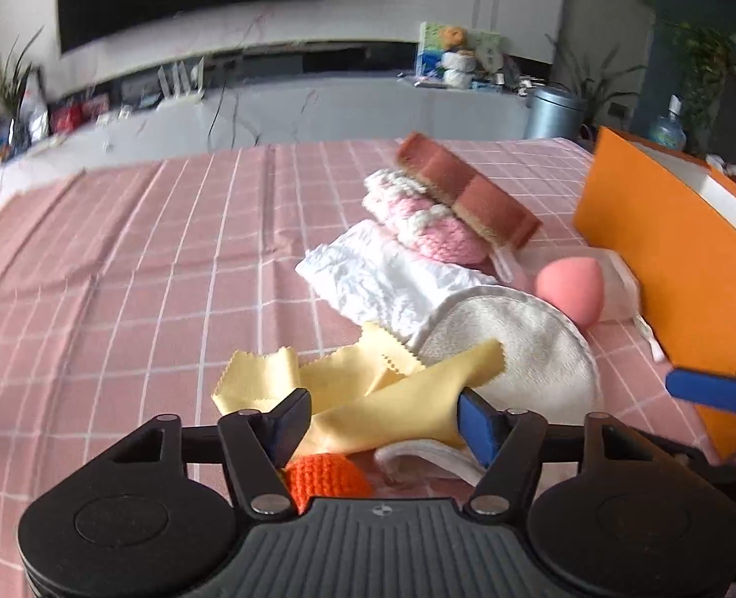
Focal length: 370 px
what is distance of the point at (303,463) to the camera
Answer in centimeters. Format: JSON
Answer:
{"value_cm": 13.5}
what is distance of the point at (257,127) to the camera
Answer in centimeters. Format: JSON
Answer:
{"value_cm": 127.8}
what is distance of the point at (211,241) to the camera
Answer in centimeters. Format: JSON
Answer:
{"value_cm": 30.2}
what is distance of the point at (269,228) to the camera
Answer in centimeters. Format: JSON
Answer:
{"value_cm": 31.8}
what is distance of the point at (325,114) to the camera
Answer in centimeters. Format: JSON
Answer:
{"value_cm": 130.5}
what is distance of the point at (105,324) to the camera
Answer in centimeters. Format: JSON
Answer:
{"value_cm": 22.6}
